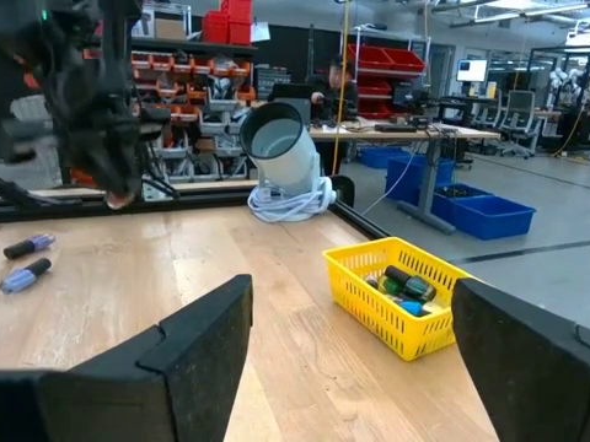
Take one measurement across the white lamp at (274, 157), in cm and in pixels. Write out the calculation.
Actual size ≈ 20.1 cm
Edge pixels: (253, 111), (302, 220)
Size in pixels = √((302 − 253)² + (220 − 111)²) = 120 px
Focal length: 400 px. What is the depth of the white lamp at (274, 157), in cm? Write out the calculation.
Depth = focal length × actual size ÷ size in pixels = 400 × 20.1 ÷ 120 = 67.0 cm
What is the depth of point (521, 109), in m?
4.998
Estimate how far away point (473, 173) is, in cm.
465.9
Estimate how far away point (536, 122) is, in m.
5.213
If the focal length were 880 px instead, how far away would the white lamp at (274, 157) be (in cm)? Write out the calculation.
Depth = focal length × actual size ÷ size in pixels = 880 × 20.1 ÷ 120 = 147.4 cm
